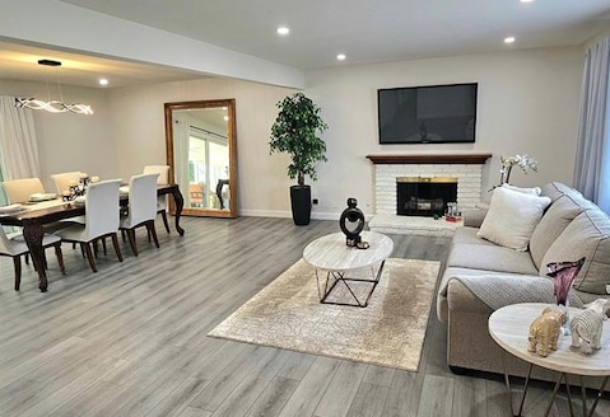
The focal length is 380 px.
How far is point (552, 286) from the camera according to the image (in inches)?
76.6

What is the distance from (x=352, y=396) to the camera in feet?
6.87

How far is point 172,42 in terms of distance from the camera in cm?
369

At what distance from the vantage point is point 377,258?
2993 mm

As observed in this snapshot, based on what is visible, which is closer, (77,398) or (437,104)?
(77,398)

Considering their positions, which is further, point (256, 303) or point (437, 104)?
point (437, 104)

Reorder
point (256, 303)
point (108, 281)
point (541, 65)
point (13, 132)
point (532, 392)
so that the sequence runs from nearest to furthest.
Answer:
point (532, 392)
point (256, 303)
point (108, 281)
point (541, 65)
point (13, 132)

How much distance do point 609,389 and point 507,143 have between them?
397 cm

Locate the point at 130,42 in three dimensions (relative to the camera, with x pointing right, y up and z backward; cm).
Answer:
(-147, 141, -332)

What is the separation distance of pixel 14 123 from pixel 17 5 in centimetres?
434

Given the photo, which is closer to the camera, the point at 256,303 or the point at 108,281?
the point at 256,303

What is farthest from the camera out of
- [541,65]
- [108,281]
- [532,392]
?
[541,65]

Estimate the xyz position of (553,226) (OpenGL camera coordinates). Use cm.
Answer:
(174, -13, -256)

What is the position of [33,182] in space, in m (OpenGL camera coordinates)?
(-3.66, 0.35, -5.34)

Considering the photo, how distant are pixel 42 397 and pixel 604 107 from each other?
495cm

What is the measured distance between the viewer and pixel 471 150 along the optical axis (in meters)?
5.38

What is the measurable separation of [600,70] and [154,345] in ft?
14.9

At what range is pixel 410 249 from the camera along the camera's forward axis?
4.58 metres

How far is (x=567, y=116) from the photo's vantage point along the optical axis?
16.0 feet

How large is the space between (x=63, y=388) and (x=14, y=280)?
246 cm

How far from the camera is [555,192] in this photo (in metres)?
3.19

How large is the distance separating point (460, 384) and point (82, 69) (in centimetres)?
595

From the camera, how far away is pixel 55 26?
2.78 metres
